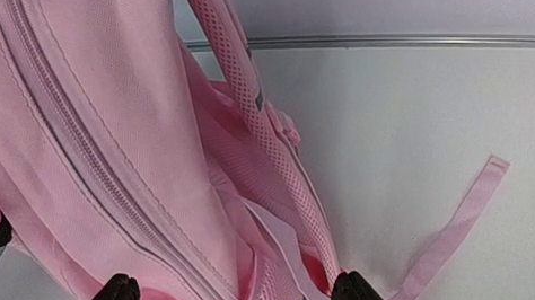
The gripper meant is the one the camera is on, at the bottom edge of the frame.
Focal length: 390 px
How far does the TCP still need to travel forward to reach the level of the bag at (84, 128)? 5.5 centimeters
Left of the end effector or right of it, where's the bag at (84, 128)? left
